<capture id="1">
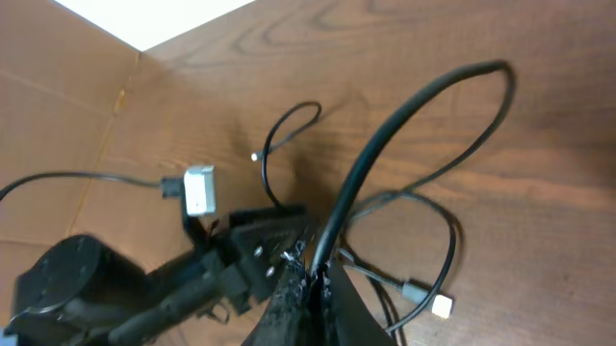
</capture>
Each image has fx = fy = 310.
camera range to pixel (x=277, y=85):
18.6 in
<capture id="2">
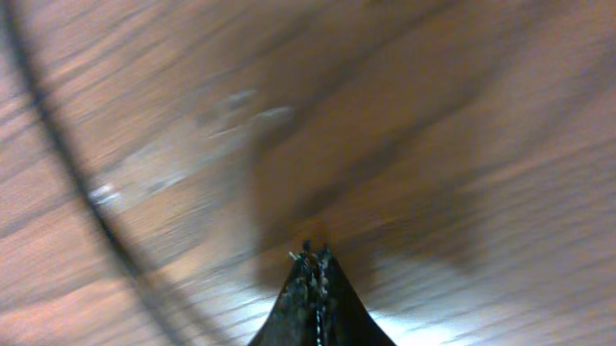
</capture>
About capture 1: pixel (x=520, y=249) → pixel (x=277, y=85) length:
14.5 in
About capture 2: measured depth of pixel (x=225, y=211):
4.1 in
